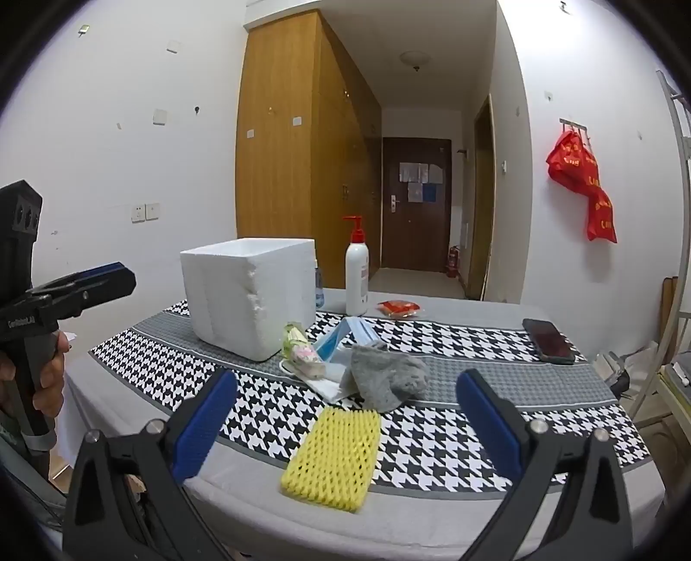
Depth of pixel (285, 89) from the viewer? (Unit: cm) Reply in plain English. The z-distance from the camera to pixel (285, 89) is 131.2 cm.
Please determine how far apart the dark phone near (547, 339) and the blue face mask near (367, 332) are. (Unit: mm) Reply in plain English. As the crow flies, the dark phone near (547, 339) to the blue face mask near (367, 332) is 346 mm.
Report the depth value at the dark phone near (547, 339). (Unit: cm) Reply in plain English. Relative to the camera, the dark phone near (547, 339) sits at a depth of 38.0 cm.
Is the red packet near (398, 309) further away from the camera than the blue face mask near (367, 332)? Yes.
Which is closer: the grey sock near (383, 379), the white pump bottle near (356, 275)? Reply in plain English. Between the grey sock near (383, 379) and the white pump bottle near (356, 275), the one closer to the camera is the grey sock.
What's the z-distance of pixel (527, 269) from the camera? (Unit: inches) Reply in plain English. The distance between the lens and pixel (527, 269) is 46.1 in.
